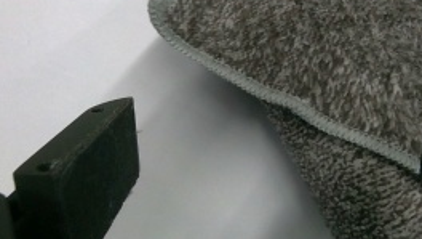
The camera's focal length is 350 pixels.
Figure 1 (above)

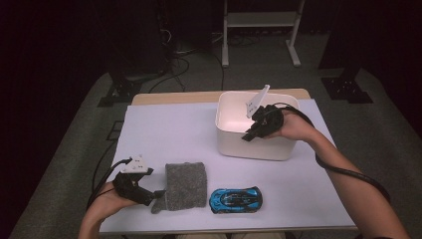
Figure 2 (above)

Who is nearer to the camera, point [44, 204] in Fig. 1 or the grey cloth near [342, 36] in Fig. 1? Point [44, 204] in Fig. 1.
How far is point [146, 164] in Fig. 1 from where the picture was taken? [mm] About 160 millimeters.
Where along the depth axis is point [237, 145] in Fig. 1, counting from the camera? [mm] About 159 millimeters.
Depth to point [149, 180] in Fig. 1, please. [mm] About 158 millimeters.
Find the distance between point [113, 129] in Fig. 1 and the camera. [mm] About 85 millimeters.
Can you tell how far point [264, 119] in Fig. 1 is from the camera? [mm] About 162 millimeters.
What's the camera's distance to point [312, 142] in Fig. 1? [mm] About 128 millimeters.
